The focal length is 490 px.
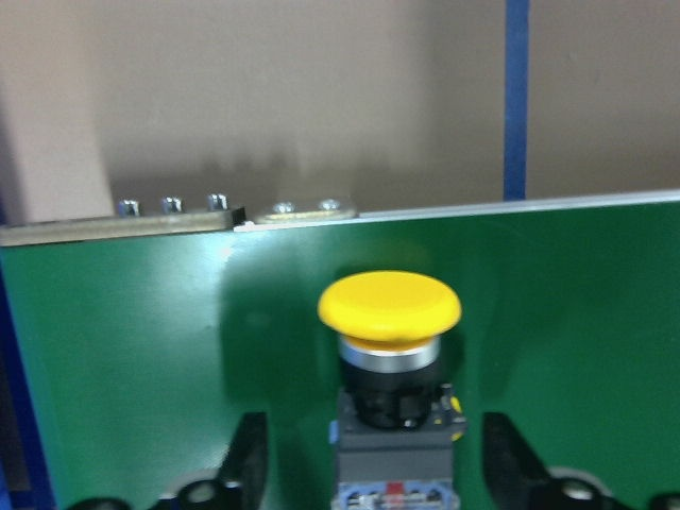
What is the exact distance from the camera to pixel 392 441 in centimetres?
14.2

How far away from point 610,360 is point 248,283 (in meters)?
0.12

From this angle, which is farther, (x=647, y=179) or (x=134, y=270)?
(x=647, y=179)

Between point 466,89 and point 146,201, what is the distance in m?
0.15

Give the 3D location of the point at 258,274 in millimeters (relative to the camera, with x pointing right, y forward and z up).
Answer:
(-27, 158, -6)

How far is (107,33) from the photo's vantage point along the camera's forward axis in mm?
208

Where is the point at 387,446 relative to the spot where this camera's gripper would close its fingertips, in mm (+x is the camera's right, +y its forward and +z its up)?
(0, -18, 3)

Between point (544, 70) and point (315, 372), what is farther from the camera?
point (544, 70)

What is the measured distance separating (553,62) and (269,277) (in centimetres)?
15.5

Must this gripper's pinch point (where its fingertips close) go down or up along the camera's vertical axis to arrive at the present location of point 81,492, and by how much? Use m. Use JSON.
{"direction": "down", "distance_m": 0.026}

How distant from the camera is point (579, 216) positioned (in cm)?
15.5

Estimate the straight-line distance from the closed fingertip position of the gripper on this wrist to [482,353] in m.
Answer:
0.04

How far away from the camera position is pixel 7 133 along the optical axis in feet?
0.71

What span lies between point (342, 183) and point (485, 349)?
9.8 centimetres

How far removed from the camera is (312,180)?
0.22 meters

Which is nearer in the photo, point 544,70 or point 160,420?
point 160,420

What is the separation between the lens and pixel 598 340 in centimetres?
16.4

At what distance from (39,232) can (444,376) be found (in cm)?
13.8

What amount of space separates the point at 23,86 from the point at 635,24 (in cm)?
26.4

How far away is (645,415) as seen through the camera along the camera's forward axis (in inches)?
6.68

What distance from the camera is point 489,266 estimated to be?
0.520 ft

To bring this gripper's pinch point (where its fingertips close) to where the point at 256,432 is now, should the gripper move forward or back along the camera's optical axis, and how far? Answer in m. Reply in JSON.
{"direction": "back", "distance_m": 0.023}

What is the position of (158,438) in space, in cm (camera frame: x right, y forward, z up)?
(-6.3, 16.9, -6.2)

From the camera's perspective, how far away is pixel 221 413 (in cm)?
16.8

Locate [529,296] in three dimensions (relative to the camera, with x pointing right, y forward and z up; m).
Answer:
(0.061, 0.161, -0.013)
